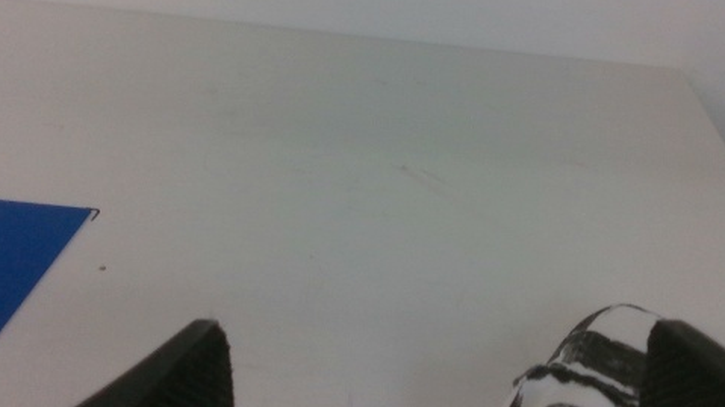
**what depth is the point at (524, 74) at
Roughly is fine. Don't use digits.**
sixty centimetres

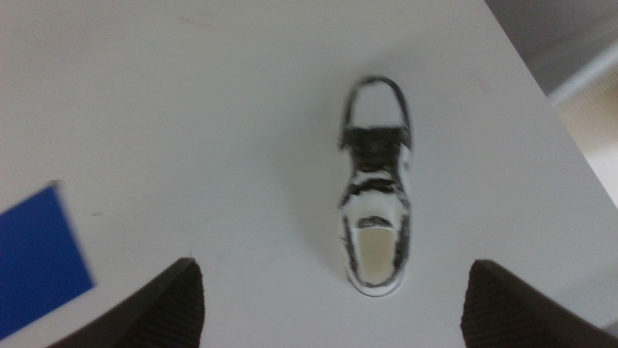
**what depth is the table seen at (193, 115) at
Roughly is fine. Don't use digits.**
thirty-nine centimetres

